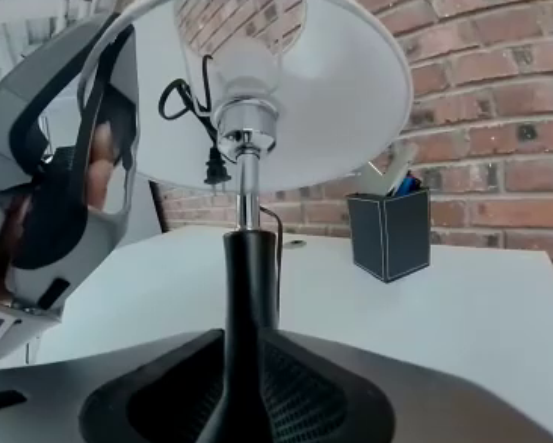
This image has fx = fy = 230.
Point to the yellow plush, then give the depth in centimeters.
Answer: I can't find the yellow plush in this picture.
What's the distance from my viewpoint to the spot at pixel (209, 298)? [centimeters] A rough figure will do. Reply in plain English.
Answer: Seen from the camera, the spot at pixel (209, 298) lies at a depth of 36 cm.
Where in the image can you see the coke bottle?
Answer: This photo doesn't show any coke bottle.
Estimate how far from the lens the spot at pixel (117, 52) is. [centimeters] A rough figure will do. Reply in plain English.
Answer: The spot at pixel (117, 52) sits 8 cm from the camera.
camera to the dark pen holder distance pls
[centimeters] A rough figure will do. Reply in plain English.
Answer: From the viewpoint of this photo, the dark pen holder is 29 cm away.
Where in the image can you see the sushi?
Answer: No sushi in view, so I can't say.
